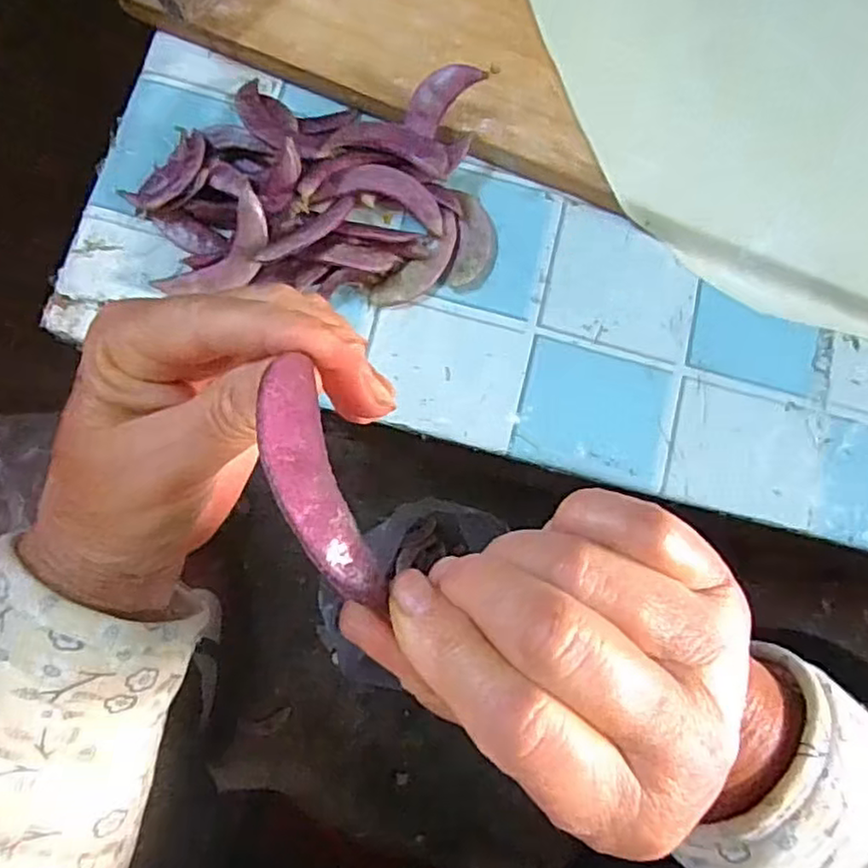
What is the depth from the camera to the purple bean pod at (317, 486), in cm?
16.4
